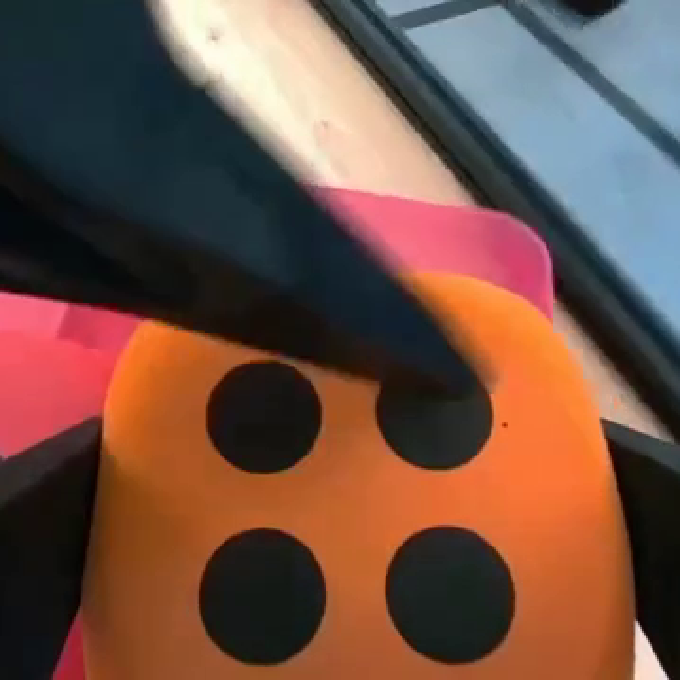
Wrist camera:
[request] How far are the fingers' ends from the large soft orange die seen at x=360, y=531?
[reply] 2.3 cm, roughly.
